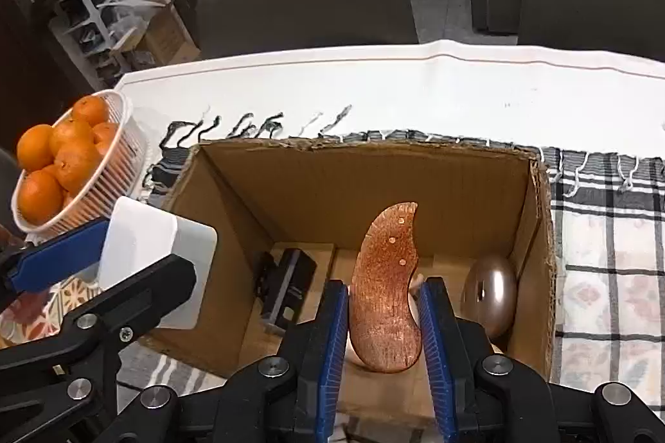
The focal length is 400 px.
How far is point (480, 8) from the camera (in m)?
1.57
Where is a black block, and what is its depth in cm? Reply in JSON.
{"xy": [284, 284], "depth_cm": 30.9}
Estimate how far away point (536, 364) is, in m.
0.16
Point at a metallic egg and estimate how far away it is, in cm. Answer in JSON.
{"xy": [491, 294], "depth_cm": 26.5}
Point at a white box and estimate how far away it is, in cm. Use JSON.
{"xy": [137, 239], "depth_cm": 13.8}
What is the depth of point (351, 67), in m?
0.52
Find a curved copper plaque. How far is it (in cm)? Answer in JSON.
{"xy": [387, 287], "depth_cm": 11.9}
